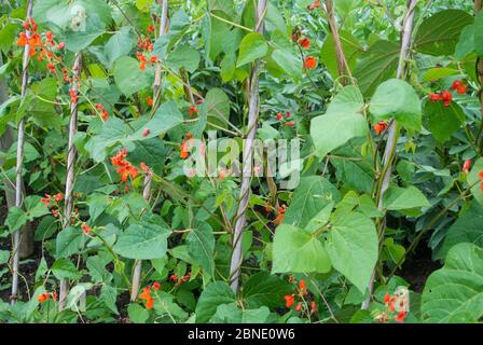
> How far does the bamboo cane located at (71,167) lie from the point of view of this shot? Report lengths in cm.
Roughly 190 cm.
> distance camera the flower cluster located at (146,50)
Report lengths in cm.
Roughly 173 cm.
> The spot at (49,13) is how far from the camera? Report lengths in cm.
The spot at (49,13) sits about 166 cm away.
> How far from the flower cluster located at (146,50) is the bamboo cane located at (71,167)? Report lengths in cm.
Best guess: 32 cm.
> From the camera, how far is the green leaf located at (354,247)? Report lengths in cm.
Approximately 131 cm.
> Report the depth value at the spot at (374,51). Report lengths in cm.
The depth is 153 cm.
